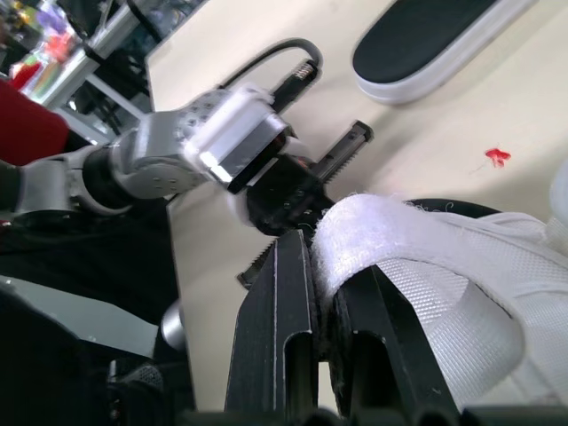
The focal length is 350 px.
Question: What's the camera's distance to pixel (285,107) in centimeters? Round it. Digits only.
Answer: 18

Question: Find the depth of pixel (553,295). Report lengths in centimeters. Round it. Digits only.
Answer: 12

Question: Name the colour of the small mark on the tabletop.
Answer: The small mark on the tabletop is red.

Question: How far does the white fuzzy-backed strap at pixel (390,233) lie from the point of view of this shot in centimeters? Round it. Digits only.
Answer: 7

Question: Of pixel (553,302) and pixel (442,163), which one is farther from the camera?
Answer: pixel (442,163)

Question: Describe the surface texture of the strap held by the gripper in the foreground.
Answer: The strap has a soft, fuzzy texture.

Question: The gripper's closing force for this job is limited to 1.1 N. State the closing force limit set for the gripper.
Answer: The gripper's closing force limit is 1.1 N.

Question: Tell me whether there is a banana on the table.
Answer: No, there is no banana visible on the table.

